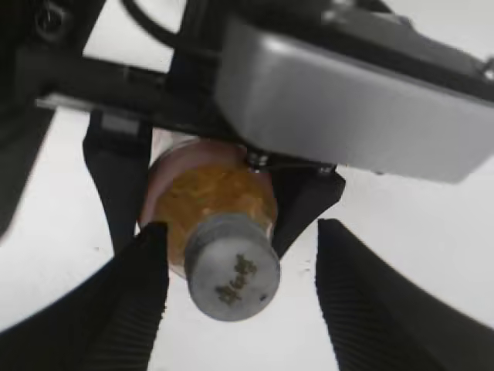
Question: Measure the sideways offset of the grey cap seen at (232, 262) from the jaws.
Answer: 4 mm to the left

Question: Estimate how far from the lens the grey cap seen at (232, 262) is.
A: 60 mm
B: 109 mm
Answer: B

